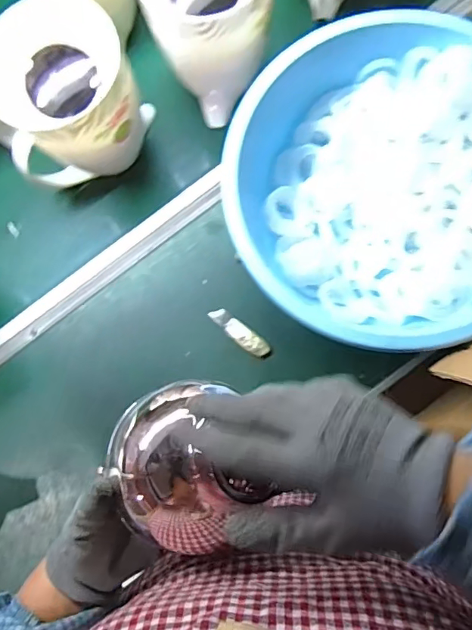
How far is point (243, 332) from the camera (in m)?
0.654
